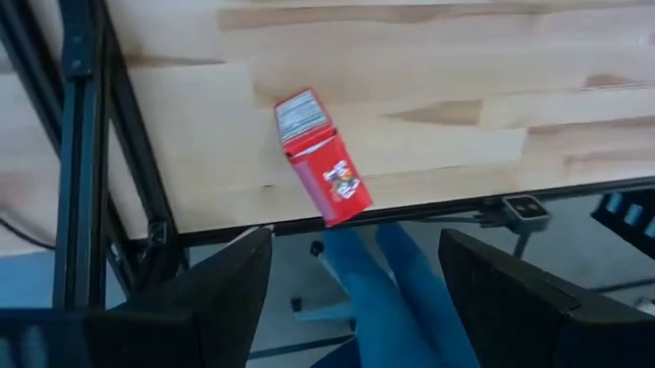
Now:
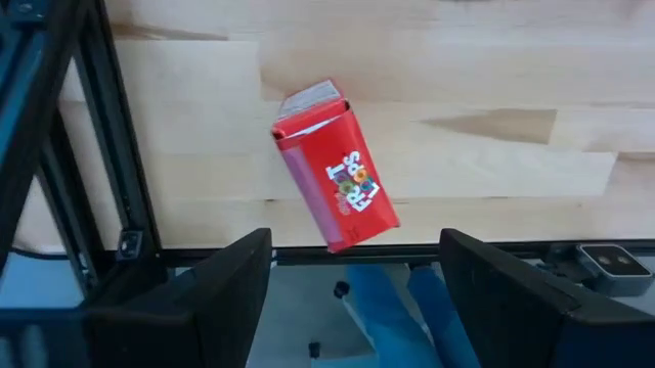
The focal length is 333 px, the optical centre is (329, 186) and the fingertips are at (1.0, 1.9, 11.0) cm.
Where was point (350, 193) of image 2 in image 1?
[340, 187]
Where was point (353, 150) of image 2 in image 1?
[340, 160]
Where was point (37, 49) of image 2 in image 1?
[92, 99]
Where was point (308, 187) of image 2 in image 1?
[312, 188]
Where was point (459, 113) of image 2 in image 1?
[410, 108]
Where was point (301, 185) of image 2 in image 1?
[307, 186]
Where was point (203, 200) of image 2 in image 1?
[212, 191]
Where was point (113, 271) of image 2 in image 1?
[145, 255]
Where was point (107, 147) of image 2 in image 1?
[133, 159]
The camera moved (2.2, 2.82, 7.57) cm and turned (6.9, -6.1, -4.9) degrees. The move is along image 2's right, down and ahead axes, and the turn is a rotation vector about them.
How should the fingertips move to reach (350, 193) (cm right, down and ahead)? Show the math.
Match in image 1: (340, 187)
Lens distortion: small
Corrected for the turn = (340, 187) rotated by (-6.9, 6.1, 4.9) degrees = (374, 230)
Disparity in y = 230 − 193 = 37 px
Pixels from centre = 230 − 186 = 44 px
Depth = (focal length × move down − pixels from centre × move ahead) ÷ disparity = (333 × 2.82 − 44 × 7.57) ÷ 37 = (939.06 − 333.08) ÷ 37 = 605.98 ÷ 37 = 16.4 cm
Right of the camera = (x − centre x) × depth ÷ focal length = (350 − 329) × 16.4 ÷ 333 = 1.0 cm
Down from the camera = (y − centre y) × depth ÷ focal length = (193 − 186) × 16.4 ÷ 333 = 0.3 cm
From the fingertips = (right, down, depth) − fingertips = (1.0, 0.3, 16.4) − (1.0, 1.9, 11.0) = (0.0, -1.6, 5.4) cm
If I closed now, would that point be between the fingertips? no
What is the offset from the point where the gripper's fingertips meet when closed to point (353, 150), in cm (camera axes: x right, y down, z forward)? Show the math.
Match in image 1: (340, 160)
Lens distortion: small
Corrected for the turn = (340, 160) rotated by (-6.9, 6.1, 4.9) degrees = (376, 203)
Disparity in y = 203 − 150 = 53 px
Pixels from centre = 203 − 186 = 17 px
Depth = (focal length × move down − pixels from centre × move ahead) ÷ disparity = (333 × 2.82 − 17 × 7.57) ÷ 53 = (939.06 − 128.69) ÷ 53 = 810.37 ÷ 53 = 15.3 cm
Right of the camera = (x − centre x) × depth ÷ focal length = (353 − 329) × 15.3 ÷ 333 = 1.1 cm
Down from the camera = (y − centre y) × depth ÷ focal length = (150 − 186) × 15.3 ÷ 333 = -1.7 cm
From the fingertips = (right, down, depth) − fingertips = (1.1, -1.7, 15.3) − (1.0, 1.9, 11.0) = (0.1, -3.6, 4.3) cm
If I closed now, would that point be between the fingertips? no
